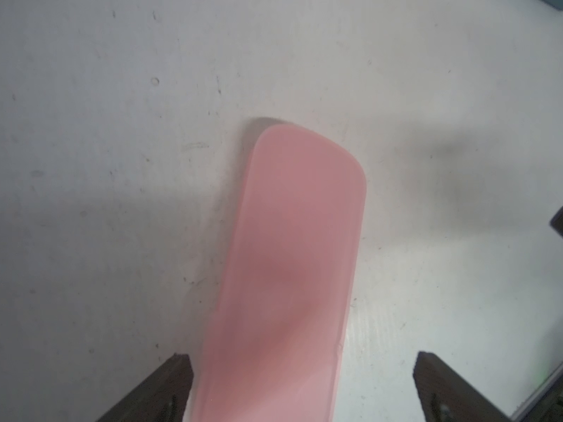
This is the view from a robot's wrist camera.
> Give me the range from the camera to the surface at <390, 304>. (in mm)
~172 mm
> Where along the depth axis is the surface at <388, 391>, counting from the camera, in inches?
~6 in
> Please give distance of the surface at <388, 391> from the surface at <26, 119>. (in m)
~0.25 m
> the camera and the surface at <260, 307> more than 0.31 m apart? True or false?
False
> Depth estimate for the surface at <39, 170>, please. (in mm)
~100 mm
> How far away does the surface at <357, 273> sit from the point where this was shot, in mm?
~161 mm
